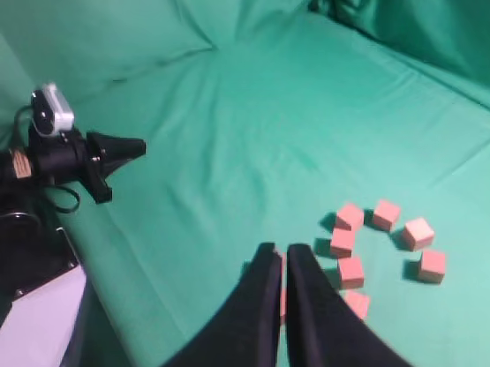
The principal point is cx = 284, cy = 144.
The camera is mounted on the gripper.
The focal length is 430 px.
Report the vector from the camera to the black mount as three numbers in centimetres, with axes x right, y up, z forward.
(-26.6, -1.6, 53.2)
Determine the 3D coordinates of the cubes in the camera frame, defined as x right, y up, z forward, and express them in centimetres.
(8.6, -16.4, 56.3)
